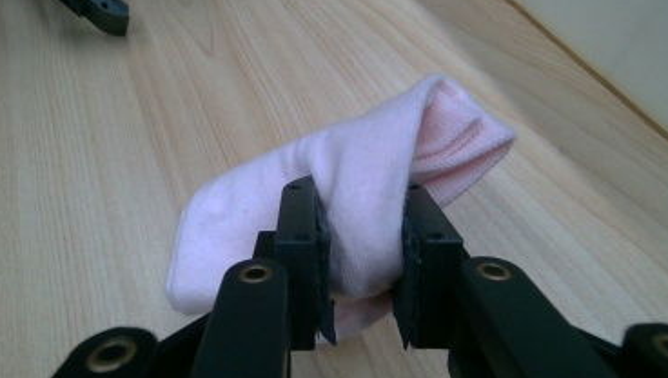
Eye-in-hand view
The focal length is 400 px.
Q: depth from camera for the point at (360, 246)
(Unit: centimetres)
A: 8.3 cm
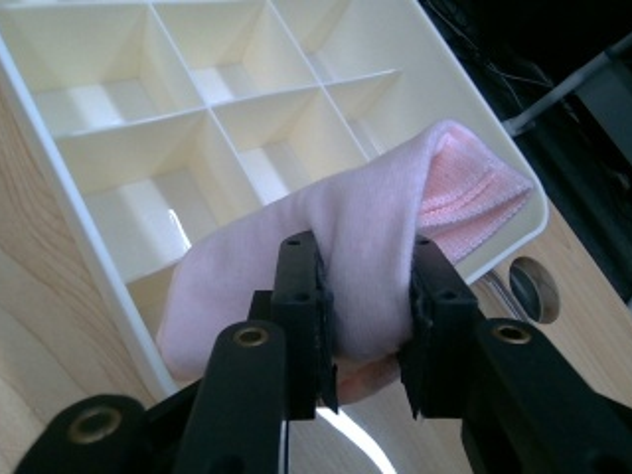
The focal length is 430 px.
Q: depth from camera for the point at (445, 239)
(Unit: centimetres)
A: 11.3 cm
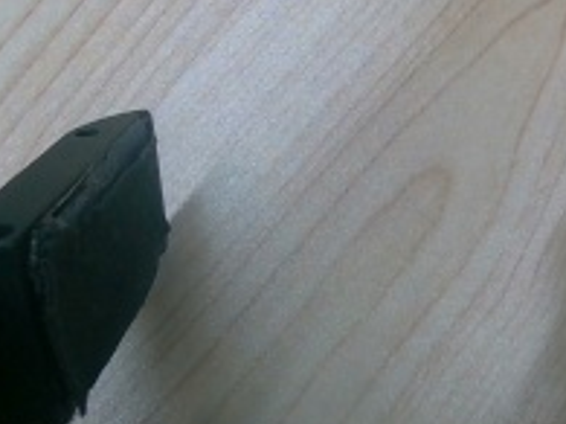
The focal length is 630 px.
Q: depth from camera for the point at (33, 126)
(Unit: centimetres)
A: 11.6 cm
